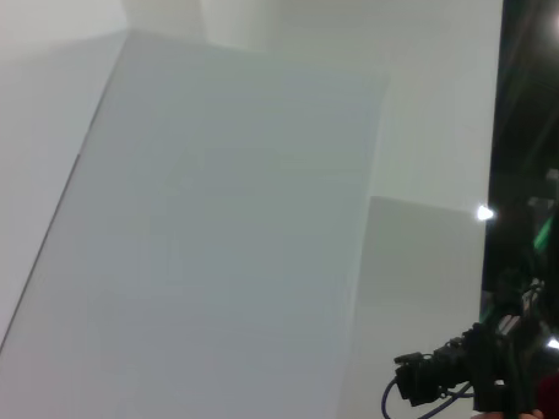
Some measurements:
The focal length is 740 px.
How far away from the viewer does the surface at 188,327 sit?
The surface at 188,327 sits 0.82 metres from the camera.
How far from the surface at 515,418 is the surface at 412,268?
Between the surface at 412,268 and the surface at 515,418, the distance is 0.87 metres.
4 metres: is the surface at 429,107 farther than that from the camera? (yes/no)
No
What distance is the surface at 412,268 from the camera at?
The z-distance from the camera to the surface at 412,268 is 1.74 metres.
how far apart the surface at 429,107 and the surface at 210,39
The straight-line distance between the surface at 429,107 and the surface at 210,39 is 0.74 metres.
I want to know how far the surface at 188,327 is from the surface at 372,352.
The estimated distance from the surface at 372,352 to the surface at 188,327 is 0.89 metres.
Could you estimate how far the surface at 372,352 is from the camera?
The surface at 372,352 lies at roughly 1.63 metres from the camera.
